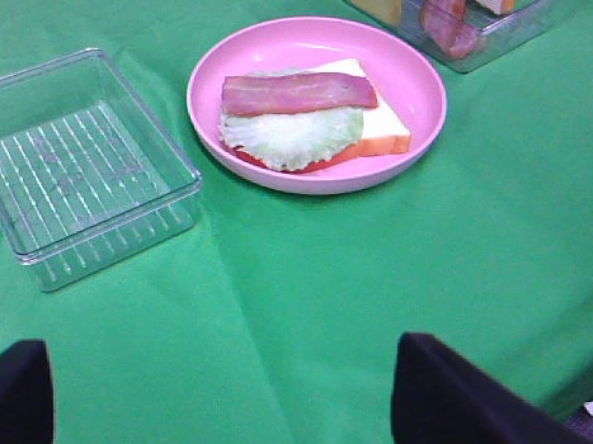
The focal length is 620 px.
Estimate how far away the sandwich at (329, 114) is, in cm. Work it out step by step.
Physical size: about 14.1 cm
Edges: (220, 131), (390, 106)
Size in the image = sqrt((390 - 220)^2 + (131 - 106)^2) = 172 px
Distance from the camera = focal length * physical size / size in the image = 620 * 14.1 / 172 = 50.8 cm
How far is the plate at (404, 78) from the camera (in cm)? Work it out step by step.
Physical size: about 20.7 cm
Edges: (187, 105), (446, 105)
Size in the image = 446 - 187 = 259 px
Distance from the camera = focal length * physical size / size in the image = 620 * 20.7 / 259 = 49.6 cm
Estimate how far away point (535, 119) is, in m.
0.528
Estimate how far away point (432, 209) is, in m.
0.467
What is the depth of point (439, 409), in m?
0.099
